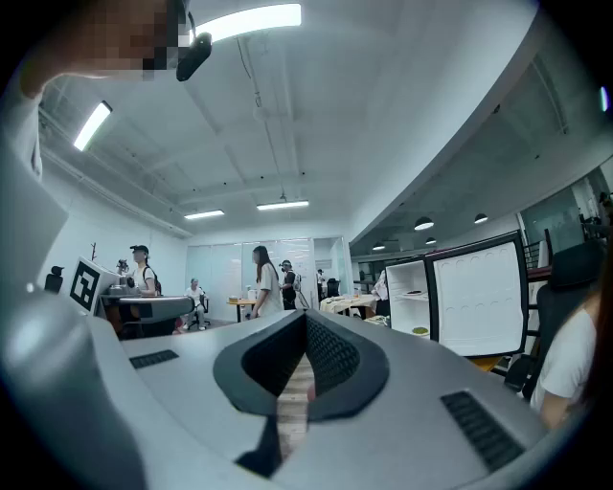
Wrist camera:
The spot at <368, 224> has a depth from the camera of 286.7 cm.
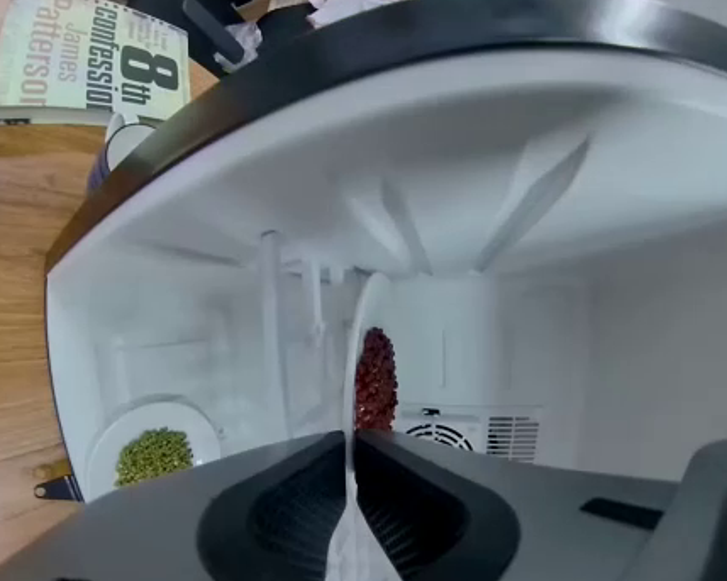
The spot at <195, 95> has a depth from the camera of 27.9 cm.
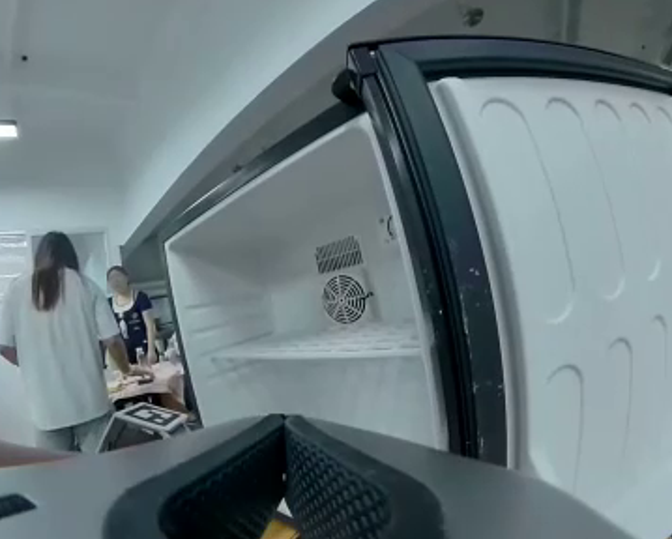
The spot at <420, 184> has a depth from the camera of 15.1 cm.
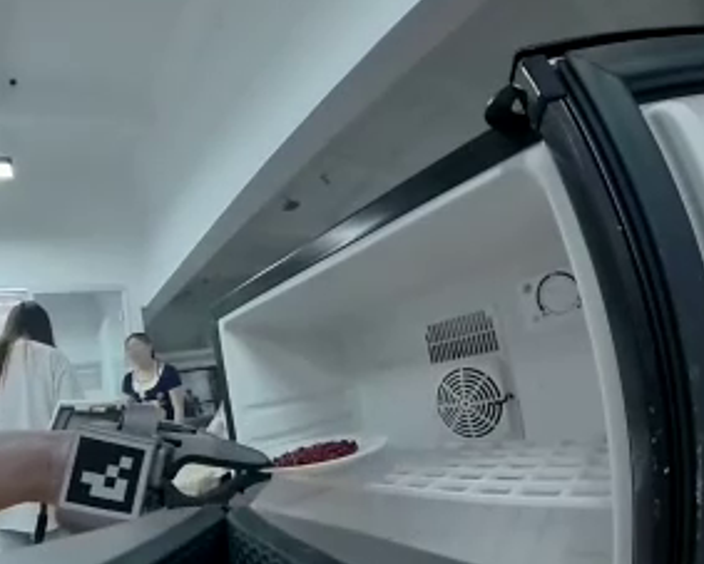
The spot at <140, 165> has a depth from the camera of 317.2 cm.
